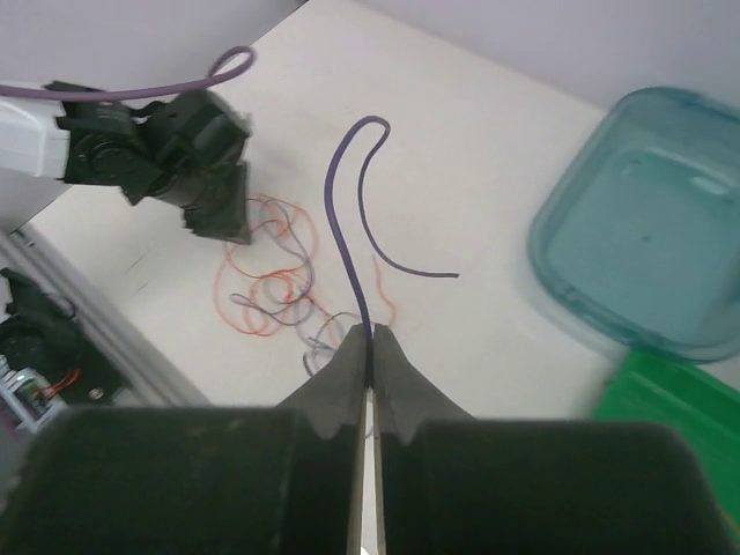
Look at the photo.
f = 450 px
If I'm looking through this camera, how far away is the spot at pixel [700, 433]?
0.488 m.

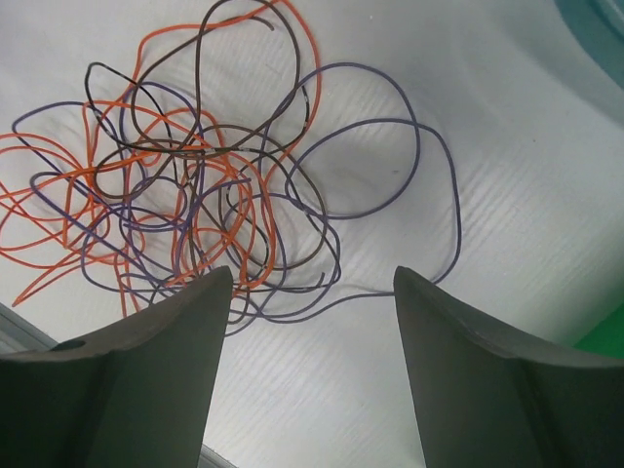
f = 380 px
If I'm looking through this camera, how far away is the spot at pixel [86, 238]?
0.264 m.

